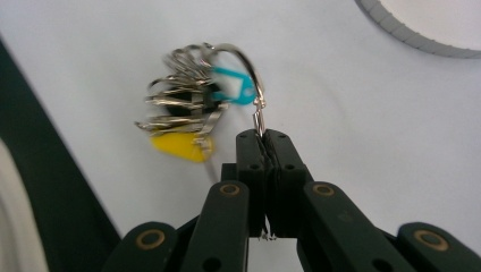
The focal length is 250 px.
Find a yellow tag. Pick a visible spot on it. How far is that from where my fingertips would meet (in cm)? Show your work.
Where the fingertips would meet: at (259, 150), depth ≈ 11.2 cm
Yellow tag: at (174, 143), depth ≈ 18.3 cm
Ahead = object depth - fingertip depth = 18.3 - 11.2 = 7.1 cm
Right of the fingertips ≈ -5.8 cm
Down from the fingertips ≈ -0.1 cm
Distance = √(ahead² + right² + down²) = √(7.1² + (-5.8)² + (-0.1)²) = 9.2 cm
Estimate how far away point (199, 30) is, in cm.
17.8
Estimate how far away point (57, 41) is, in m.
0.190
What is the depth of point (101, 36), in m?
0.186
